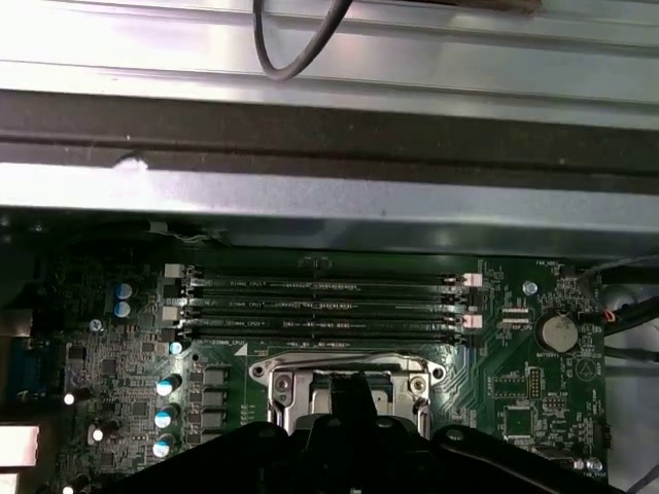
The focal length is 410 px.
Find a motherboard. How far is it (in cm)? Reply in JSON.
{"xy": [188, 344], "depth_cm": 21.0}
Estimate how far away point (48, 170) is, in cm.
6.6
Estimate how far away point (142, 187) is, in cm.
6.7
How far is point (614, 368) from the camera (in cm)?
24.4
